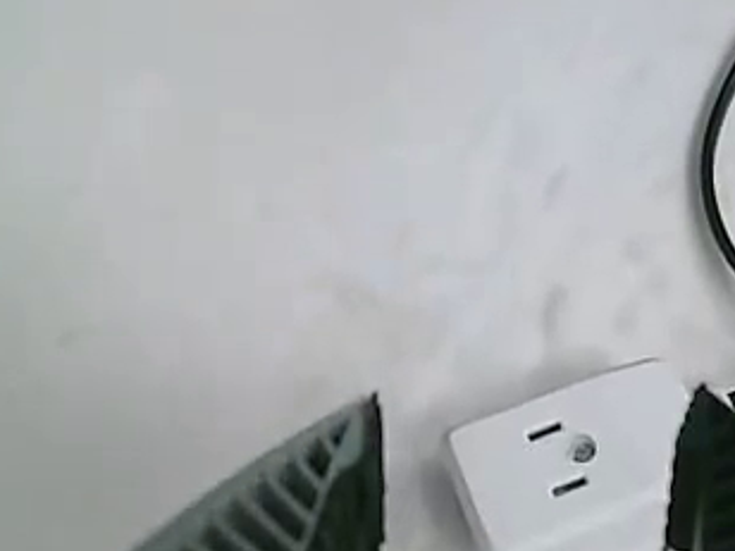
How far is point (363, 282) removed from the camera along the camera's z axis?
220 mm

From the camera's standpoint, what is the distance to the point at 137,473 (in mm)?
204

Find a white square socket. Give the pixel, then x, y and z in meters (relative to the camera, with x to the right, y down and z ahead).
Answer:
(569, 478), at (0.033, 0.034, 0.181)

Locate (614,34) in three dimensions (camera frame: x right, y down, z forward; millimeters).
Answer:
(58, -56, 248)

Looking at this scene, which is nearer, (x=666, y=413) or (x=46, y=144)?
(x=666, y=413)

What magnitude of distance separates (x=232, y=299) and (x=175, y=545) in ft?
0.40

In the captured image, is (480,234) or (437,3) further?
(437,3)

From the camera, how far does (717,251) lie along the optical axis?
219 millimetres

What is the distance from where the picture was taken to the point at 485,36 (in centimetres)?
25.0

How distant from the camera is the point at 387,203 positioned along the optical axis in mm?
229

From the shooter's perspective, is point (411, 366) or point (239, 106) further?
point (239, 106)

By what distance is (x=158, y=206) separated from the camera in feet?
0.76

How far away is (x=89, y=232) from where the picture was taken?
0.23 meters

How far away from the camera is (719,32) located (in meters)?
0.25

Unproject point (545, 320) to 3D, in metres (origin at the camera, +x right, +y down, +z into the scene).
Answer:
(0.035, 0.009, 0.214)

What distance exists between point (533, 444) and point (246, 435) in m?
0.06

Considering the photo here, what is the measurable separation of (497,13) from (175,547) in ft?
0.60

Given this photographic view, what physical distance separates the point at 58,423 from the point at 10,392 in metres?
0.01
